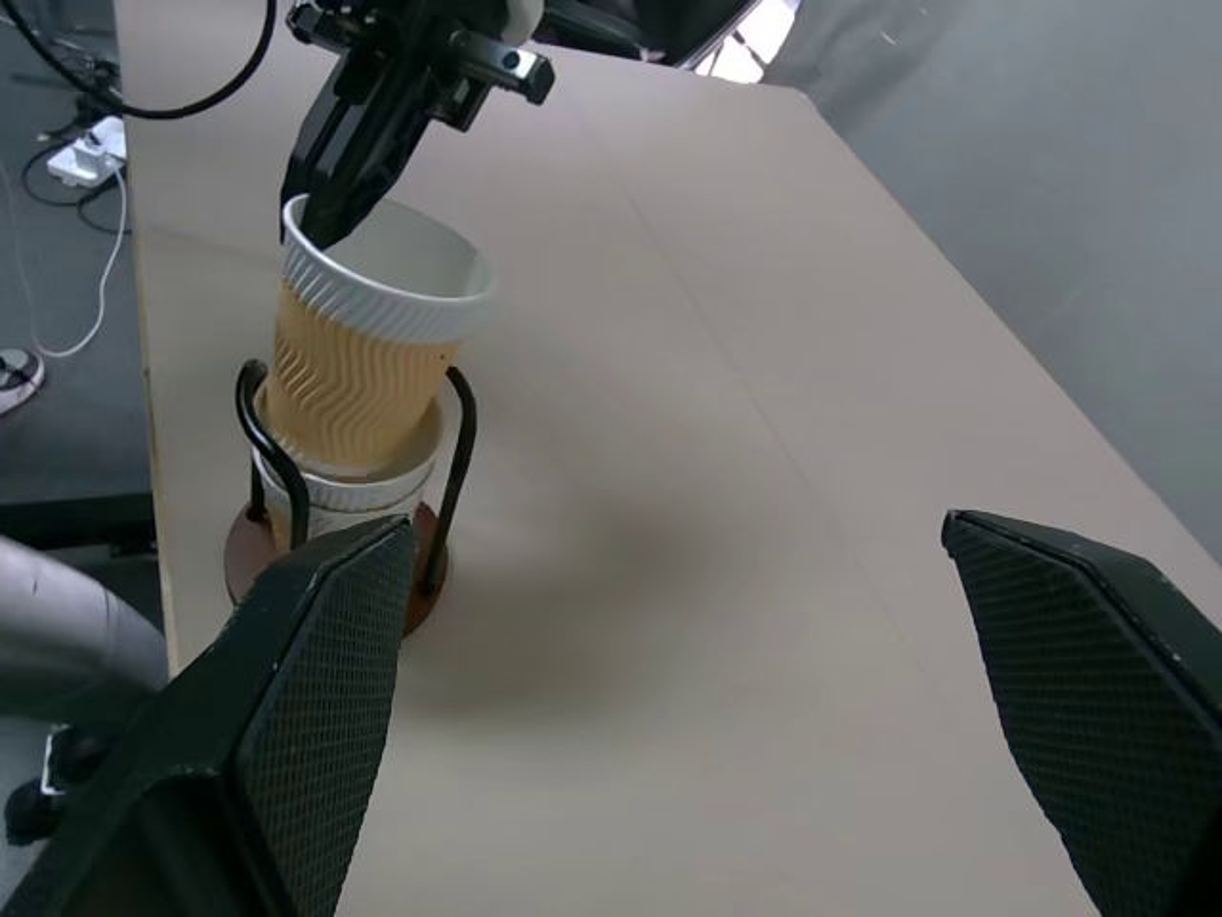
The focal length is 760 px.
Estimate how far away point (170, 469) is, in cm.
37.0
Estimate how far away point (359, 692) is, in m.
0.08
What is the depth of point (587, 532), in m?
0.44
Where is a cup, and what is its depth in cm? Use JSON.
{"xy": [375, 310], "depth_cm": 23.2}
